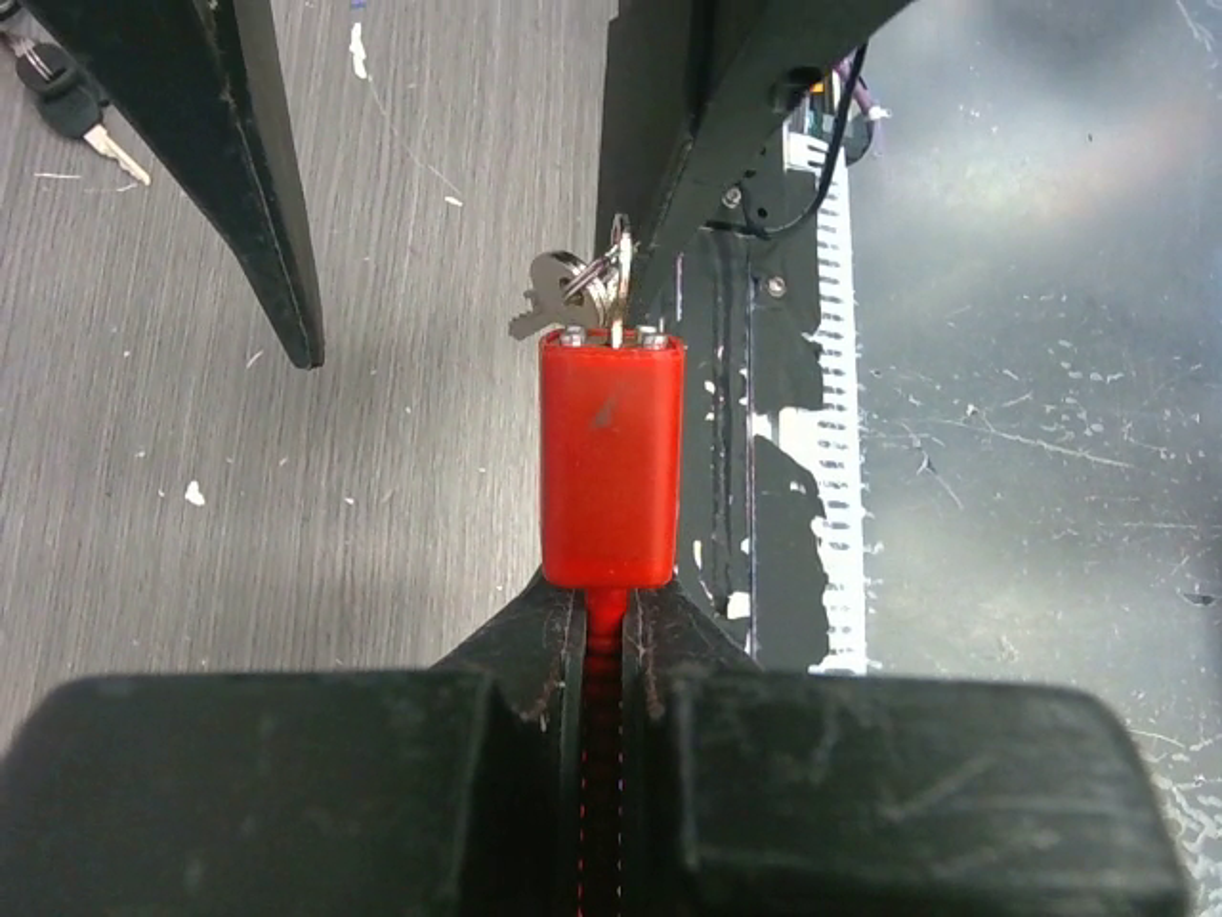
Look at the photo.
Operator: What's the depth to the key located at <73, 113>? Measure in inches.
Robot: 12.8 inches.
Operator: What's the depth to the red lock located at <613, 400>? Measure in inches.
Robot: 3.5 inches.
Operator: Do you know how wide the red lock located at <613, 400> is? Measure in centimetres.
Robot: 1.7 centimetres.
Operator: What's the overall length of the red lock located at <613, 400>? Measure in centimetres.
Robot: 3.0 centimetres.
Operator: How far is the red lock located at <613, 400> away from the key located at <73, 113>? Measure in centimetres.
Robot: 36.5 centimetres.
